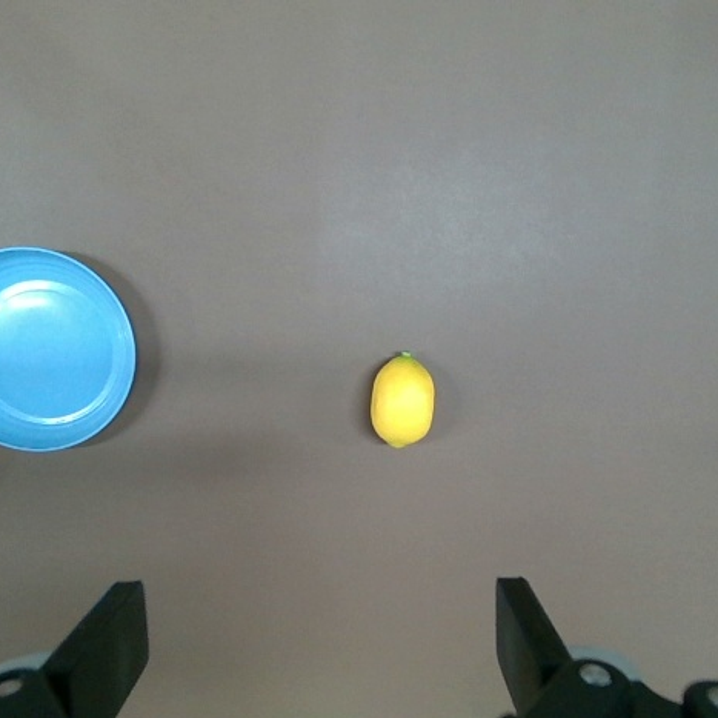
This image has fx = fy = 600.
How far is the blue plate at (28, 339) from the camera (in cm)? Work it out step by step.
True span ~ 19.6 cm
Opposite edges: (30, 248), (30, 449)
Apparent span = 449 - 248 = 201 px
Distance = focal length * true span / apparent span = 600 * 19.6 / 201 = 58.5 cm
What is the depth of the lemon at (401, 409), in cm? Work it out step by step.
True span ~ 9.3 cm
Opposite edges: (398, 448), (407, 353)
Apparent span = sqrt((407 - 398)**2 + (448 - 353)**2) = 95 px
Distance = focal length * true span / apparent span = 600 * 9.3 / 95 = 58.7 cm
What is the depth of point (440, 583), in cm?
64.9
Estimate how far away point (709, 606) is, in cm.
66.2
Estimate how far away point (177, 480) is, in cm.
62.2
